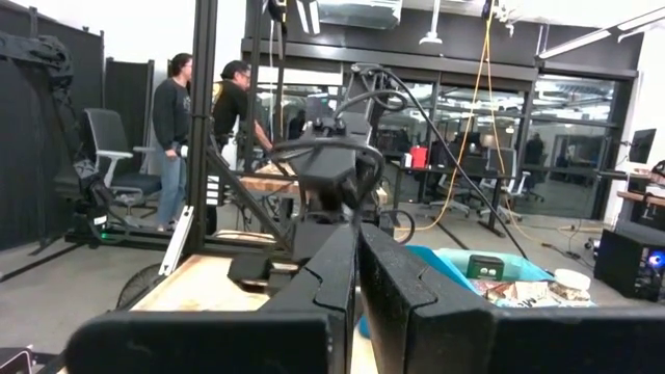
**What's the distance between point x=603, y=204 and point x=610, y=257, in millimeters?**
2234 mm

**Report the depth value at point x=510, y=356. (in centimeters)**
3.6 cm

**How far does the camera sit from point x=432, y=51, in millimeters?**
4186 mm

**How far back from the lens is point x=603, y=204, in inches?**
183.0 in

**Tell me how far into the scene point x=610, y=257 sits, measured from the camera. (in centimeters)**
290.9 cm

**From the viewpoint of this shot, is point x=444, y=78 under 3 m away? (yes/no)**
No

